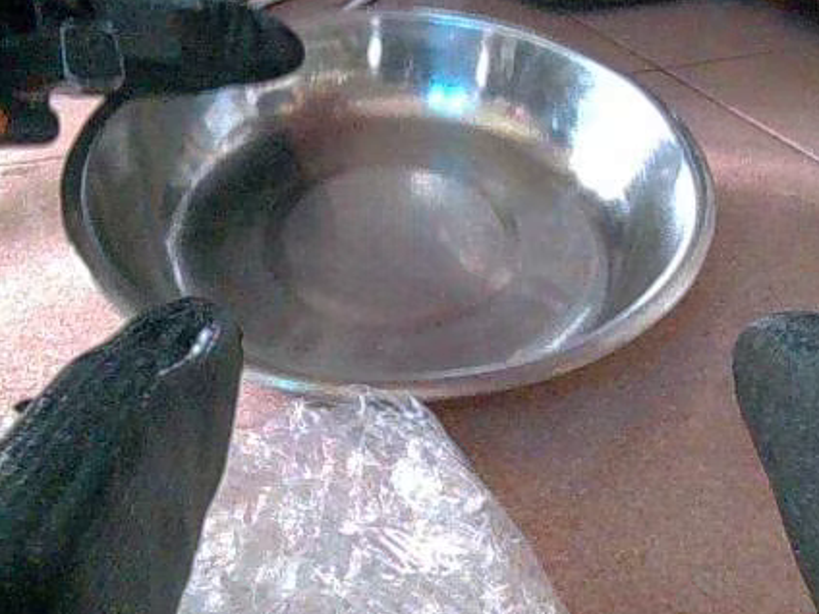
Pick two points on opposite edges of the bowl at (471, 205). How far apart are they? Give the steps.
Actual size ≈ 15.8 cm
Edge pixels: (64, 205), (713, 205)
Size in pixels = 713 - 64 = 649 px
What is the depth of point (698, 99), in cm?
32.1
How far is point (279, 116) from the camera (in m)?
0.255
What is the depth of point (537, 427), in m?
0.176
